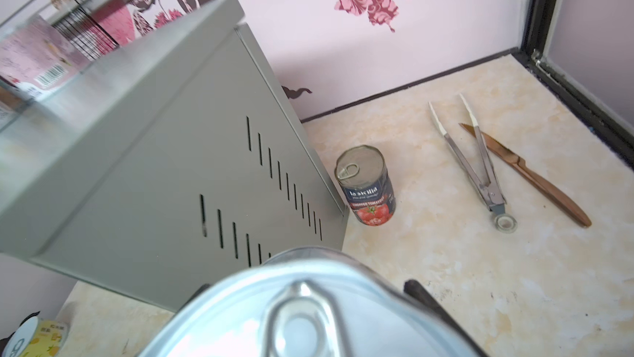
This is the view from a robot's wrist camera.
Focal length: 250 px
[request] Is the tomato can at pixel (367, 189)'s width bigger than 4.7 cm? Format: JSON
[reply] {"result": true}
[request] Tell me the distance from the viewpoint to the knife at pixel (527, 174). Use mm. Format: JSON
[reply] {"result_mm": 354}
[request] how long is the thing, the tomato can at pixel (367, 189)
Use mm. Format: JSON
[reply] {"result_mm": 124}
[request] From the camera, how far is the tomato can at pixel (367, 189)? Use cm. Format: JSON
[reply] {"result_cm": 33.6}
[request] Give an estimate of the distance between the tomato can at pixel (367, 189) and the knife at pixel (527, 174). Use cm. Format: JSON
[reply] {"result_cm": 23.7}
